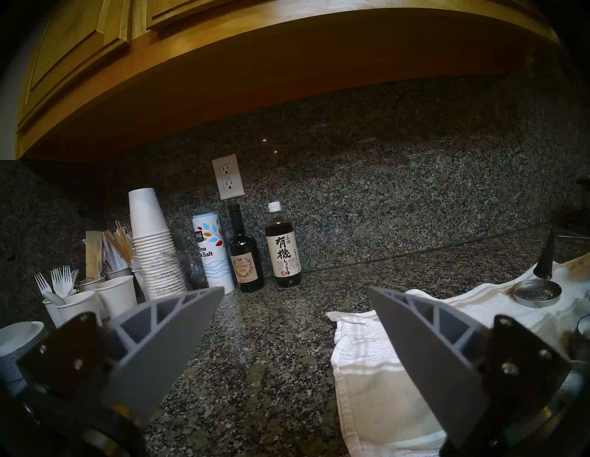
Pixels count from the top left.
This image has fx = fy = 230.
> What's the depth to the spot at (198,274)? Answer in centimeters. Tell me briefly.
Seen from the camera, the spot at (198,274) lies at a depth of 62.5 cm.
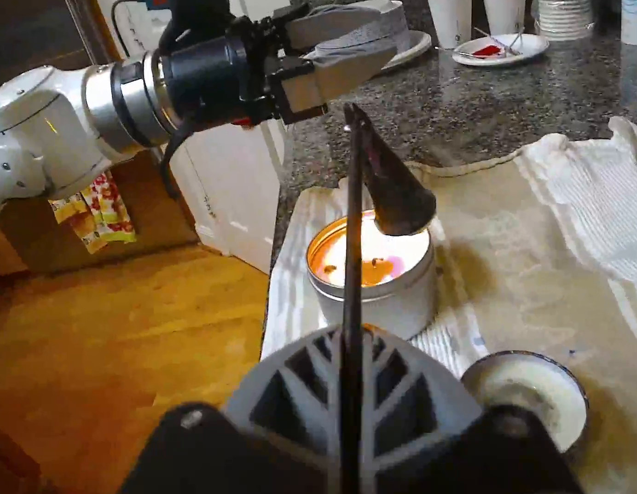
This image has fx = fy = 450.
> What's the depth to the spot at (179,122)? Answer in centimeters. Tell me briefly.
Seen from the camera, the spot at (179,122) lies at a depth of 33.5 cm.
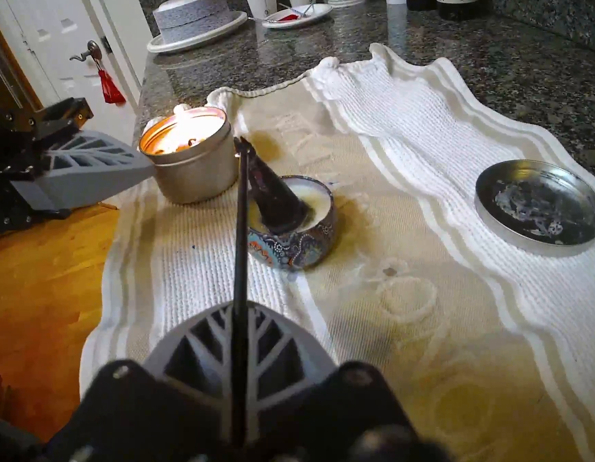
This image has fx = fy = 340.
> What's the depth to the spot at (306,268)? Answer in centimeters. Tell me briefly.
Seen from the camera, the spot at (306,268) lies at a depth of 21.0 cm.
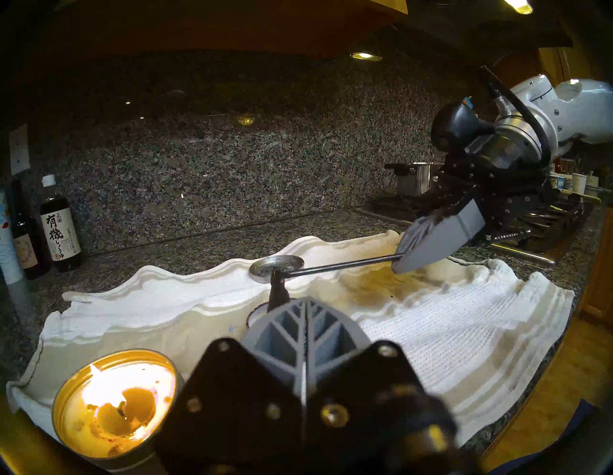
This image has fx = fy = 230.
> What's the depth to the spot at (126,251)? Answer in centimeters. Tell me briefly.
Seen from the camera, the spot at (126,251) lies at a depth of 50.5 cm.
